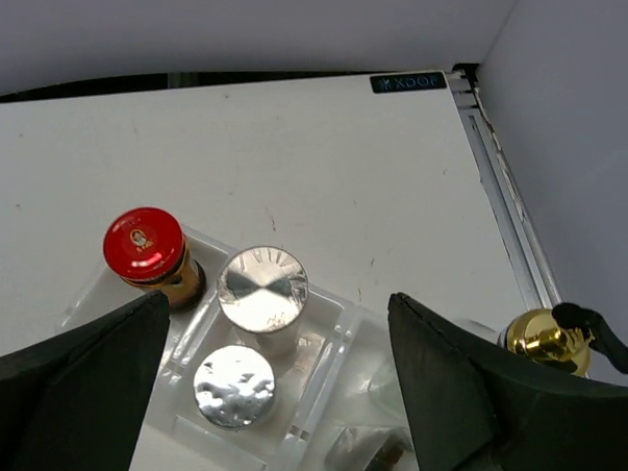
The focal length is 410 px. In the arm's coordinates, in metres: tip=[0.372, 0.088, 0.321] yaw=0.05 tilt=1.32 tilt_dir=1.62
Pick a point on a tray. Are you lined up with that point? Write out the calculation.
Tray: at (323, 398)
Going straight down, the gripper lands at: (291, 393)
Gap right in the image ≈ 0.028 m
Gap up in the image ≈ -0.011 m
Image right, in the arm's axes = (cos(yaw), sin(yaw)) = (cos(0.05), sin(0.05)) = (0.999, 0.050)
Image up, in the arm's axes = (-sin(yaw), cos(yaw)) = (-0.050, 0.999)
Move = gap right × image right + gap up × image up = 0.028 × (0.999, 0.050) + (-0.011) × (-0.050, 0.999) = (0.029, -0.010) m
Goal = tip + move = (0.372, 0.088) + (0.029, -0.010) = (0.401, 0.078) m
Length of the move = √(0.029² + (-0.010)²) = 0.031 m
Lined up (within 0.02 m)? 0.031 ≥ 0.02, so no
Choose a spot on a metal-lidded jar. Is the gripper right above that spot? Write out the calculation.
Metal-lidded jar: at (264, 281)
Going straight down, the gripper lands at: (291, 393)
Gap right in the image ≈ -0.019 m
Gap up in the image ≈ 0.064 m
Image right, in the arm's axes = (cos(yaw), sin(yaw)) = (cos(0.05), sin(0.05)) = (0.999, 0.050)
Image up, in the arm's axes = (-sin(yaw), cos(yaw)) = (-0.050, 0.999)
Move = gap right × image right + gap up × image up = -0.019 × (0.999, 0.050) + 0.064 × (-0.050, 0.999) = (-0.022, 0.063) m
Goal = tip + move = (0.372, 0.088) + (-0.022, 0.063) = (0.350, 0.151) m
Length of the move = √((-0.022)² + 0.063²) = 0.067 m
Lined up (within 0.02 m)? 0.067 ≥ 0.02, so no
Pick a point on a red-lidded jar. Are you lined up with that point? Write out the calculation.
Red-lidded jar: at (145, 249)
Going straight down, the gripper lands at: (291, 393)
Gap right in the image ≈ -0.119 m
Gap up in the image ≈ 0.097 m
Image right, in the arm's axes = (cos(yaw), sin(yaw)) = (cos(0.05), sin(0.05)) = (0.999, 0.050)
Image up, in the arm's axes = (-sin(yaw), cos(yaw)) = (-0.050, 0.999)
Move = gap right × image right + gap up × image up = -0.119 × (0.999, 0.050) + 0.097 × (-0.050, 0.999) = (-0.124, 0.091) m
Goal = tip + move = (0.372, 0.088) + (-0.124, 0.091) = (0.248, 0.179) m
Length of the move = √((-0.124)² + 0.091²) = 0.154 m
Lined up (within 0.02 m)? 0.154 ≥ 0.02, so no
